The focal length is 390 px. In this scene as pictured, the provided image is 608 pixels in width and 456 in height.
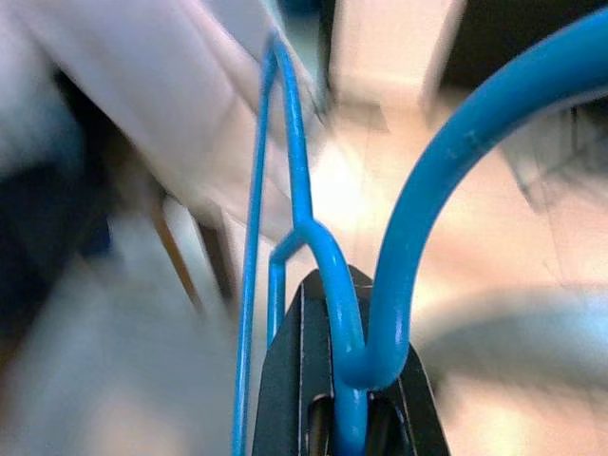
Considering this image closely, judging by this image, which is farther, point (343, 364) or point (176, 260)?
point (176, 260)

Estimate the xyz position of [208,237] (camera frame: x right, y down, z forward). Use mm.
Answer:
(-157, 18, 619)

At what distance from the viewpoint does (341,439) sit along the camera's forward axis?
61 mm

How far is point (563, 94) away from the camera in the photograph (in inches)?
1.99

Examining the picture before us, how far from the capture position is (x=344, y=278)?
0.074 meters

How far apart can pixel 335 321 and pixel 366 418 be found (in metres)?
0.016

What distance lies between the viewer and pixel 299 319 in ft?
0.253

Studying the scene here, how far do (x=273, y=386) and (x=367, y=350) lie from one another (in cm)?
1.9

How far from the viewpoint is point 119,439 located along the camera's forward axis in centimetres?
79.6

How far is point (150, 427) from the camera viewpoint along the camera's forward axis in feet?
2.636

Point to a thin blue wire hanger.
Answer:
[301,195]

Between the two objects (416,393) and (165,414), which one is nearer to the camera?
(416,393)

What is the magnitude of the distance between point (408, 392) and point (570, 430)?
100.2 cm

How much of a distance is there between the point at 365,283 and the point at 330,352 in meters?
0.018

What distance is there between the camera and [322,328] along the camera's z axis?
74 millimetres

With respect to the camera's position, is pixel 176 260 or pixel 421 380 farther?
pixel 176 260

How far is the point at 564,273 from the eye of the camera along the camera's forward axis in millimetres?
977

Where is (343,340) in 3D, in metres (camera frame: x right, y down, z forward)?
(0.006, 0.019, 0.065)
